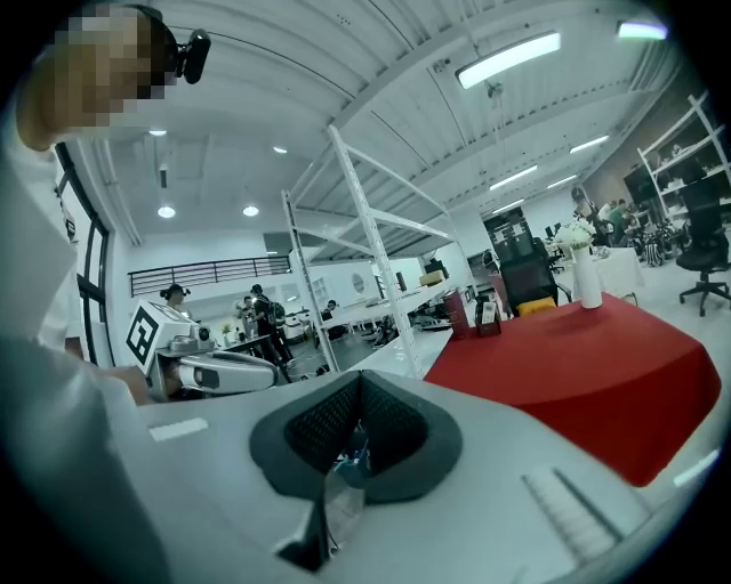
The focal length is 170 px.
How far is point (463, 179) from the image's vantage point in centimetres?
324.8

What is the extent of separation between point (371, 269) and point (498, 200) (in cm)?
470.4

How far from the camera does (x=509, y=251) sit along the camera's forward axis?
4376 mm

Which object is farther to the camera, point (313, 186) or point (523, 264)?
point (523, 264)

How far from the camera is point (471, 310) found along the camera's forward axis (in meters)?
1.651

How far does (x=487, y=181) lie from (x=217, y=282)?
8.240 meters

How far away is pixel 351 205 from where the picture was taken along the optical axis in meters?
1.392

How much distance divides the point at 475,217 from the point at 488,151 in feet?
9.360

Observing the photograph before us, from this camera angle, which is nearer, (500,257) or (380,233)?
(380,233)

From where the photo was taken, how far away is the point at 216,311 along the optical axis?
4.332 metres

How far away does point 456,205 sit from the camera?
4.185m

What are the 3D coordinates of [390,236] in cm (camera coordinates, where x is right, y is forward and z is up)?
(19.6, 118.8, 34.7)

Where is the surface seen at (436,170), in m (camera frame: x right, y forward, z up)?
(1.312, 2.579, 2.028)

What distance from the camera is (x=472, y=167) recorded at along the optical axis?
9.142 feet

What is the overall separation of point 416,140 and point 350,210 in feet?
5.621

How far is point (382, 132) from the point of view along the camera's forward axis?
1721 mm

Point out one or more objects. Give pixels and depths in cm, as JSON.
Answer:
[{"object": "holder", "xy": [489, 318], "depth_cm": 66.4}]

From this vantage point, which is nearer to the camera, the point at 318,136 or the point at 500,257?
the point at 318,136
